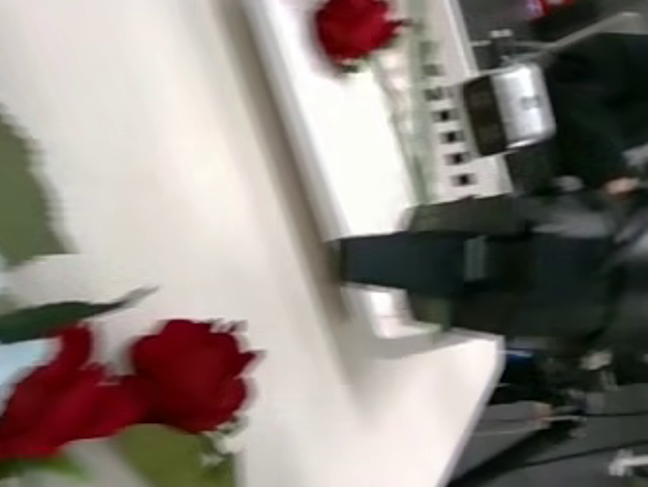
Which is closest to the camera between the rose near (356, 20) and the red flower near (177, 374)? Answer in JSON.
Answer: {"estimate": "red flower"}
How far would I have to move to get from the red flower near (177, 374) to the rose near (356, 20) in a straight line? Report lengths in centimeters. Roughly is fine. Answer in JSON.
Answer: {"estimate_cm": 41}
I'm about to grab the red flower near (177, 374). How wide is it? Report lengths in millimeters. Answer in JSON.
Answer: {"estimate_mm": 68}
